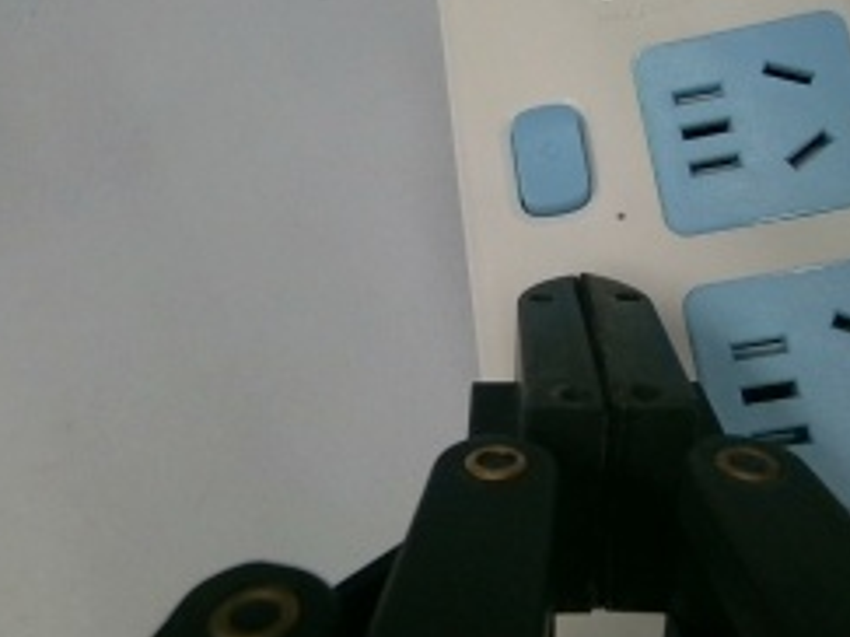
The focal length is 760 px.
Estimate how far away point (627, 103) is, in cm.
12.3
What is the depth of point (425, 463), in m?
0.141
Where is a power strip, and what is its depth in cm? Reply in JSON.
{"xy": [687, 152], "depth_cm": 11.9}
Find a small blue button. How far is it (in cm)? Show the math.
Pixel: (547, 138)
Edges: (515, 166), (584, 155)
Size in pixels = √((584 - 515)² + (166 - 155)²) = 70 px
True size ≈ 1.1 cm
Distance = focal length × true size / size in pixels = 760 × 1.1 / 70 = 11.9 cm
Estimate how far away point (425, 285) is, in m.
0.152
